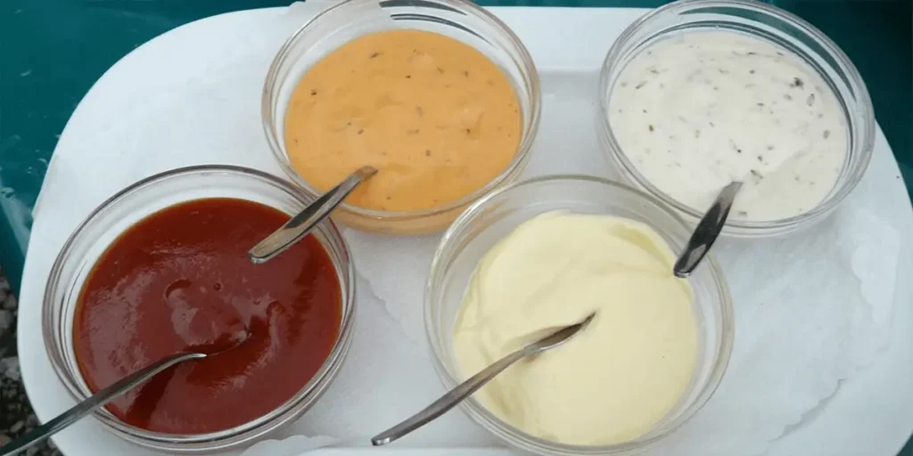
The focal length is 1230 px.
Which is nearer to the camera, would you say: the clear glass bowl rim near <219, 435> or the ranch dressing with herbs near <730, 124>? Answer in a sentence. Looking at the clear glass bowl rim near <219, 435> and the ranch dressing with herbs near <730, 124>, the camera sits closer to the clear glass bowl rim.
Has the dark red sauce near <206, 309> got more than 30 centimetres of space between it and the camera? Yes
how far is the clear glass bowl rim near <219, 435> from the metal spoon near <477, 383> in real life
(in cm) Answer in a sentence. The distance separating the metal spoon near <477, 383> and the clear glass bowl rim near <219, 435> is roughly 9.7 centimetres.
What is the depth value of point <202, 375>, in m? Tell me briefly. Along the camera's viewing axis, point <202, 375> is 0.469 metres out.
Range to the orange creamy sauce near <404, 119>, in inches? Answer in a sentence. The orange creamy sauce near <404, 119> appears at a camera distance of 20.9 inches.
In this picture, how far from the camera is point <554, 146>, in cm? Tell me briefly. Point <554, 146> is at a depth of 55.7 centimetres.
